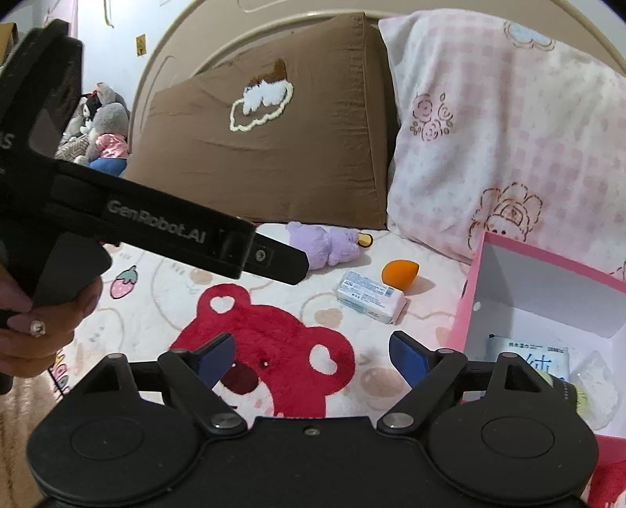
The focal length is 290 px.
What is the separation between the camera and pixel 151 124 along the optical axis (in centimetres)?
58.0

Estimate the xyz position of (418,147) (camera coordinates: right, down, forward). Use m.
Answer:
(0.152, -0.173, 0.366)

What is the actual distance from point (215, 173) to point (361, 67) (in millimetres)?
307

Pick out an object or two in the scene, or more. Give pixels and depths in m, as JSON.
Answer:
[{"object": "plush toy", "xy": [331, 242], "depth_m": 0.405}, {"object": "sponge", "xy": [400, 272], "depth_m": 0.351}, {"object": "pack", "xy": [371, 297], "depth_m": 0.349}]

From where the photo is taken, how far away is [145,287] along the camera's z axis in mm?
432

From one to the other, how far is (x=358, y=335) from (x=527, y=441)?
0.986 feet

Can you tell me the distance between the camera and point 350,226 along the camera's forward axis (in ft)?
1.498

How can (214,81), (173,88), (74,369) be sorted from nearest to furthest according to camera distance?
(74,369)
(214,81)
(173,88)

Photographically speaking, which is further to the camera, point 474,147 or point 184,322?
point 184,322

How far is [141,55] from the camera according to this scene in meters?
0.703

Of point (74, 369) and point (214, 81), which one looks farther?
point (214, 81)

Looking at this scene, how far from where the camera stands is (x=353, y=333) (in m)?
0.341

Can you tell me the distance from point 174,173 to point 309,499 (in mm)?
597

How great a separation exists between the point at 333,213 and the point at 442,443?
1.373ft

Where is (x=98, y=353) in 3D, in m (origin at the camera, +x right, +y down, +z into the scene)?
(-0.313, 0.123, 0.331)

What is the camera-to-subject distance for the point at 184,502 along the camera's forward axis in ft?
0.108

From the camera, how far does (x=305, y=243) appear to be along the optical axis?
406mm

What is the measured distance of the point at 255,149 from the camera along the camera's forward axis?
0.444 m
